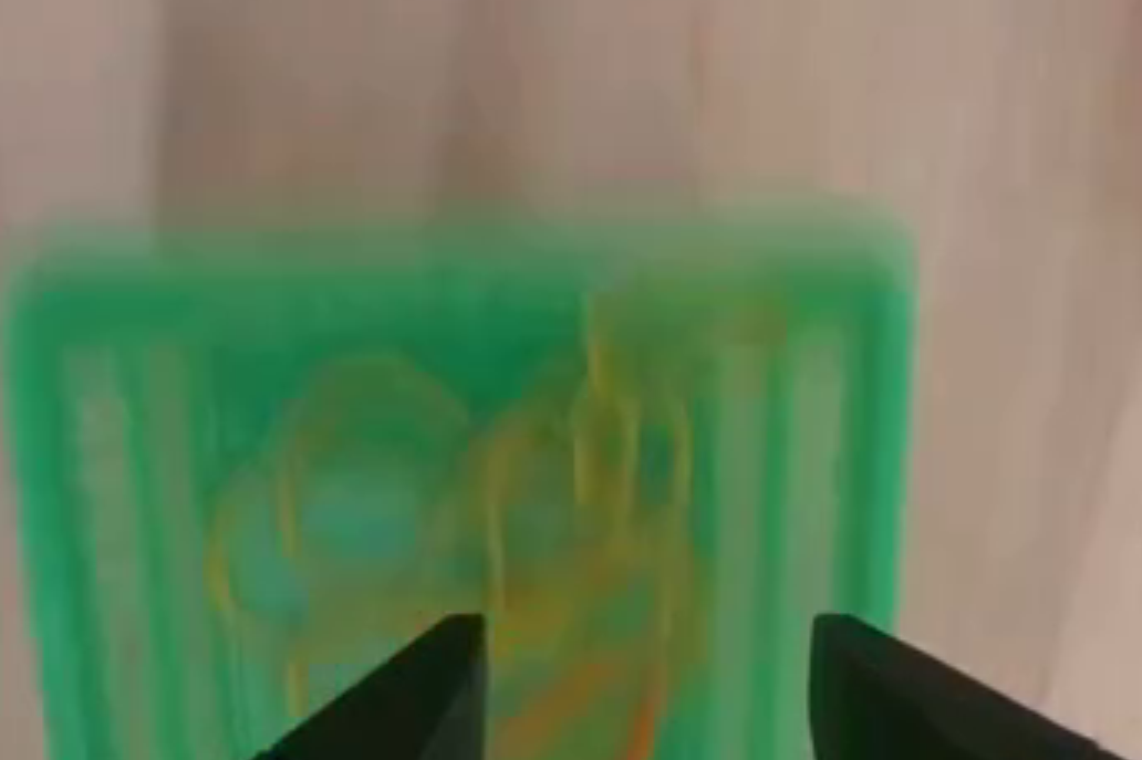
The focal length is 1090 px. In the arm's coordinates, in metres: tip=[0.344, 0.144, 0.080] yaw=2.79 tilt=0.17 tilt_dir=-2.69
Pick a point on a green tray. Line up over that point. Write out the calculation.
Green tray: pixel (549, 426)
Where the gripper would land: (565, 463)
Offset right in the image: about -0.003 m
Offset up in the image: about 0.006 m
Image right, in the arm's axes = (cos(yaw), sin(yaw)) = (cos(2.79), sin(2.79)) = (-0.939, 0.344)
Image up, in the arm's axes = (-sin(yaw), cos(yaw)) = (-0.344, -0.939)
Move = offset right * image right + offset up * image up = -0.003 * (-0.939, 0.344) + 0.006 * (-0.344, -0.939) = (0.001, -0.007) m
Target = tip + move = (0.344, 0.144) + (0.001, -0.007) = (0.345, 0.137) m
Distance to move = sqrt(0.001^2 + (-0.007)^2) = 0.007 m
Lined up before moving (within 0.02 m)? 0.007 < 0.02, so yes
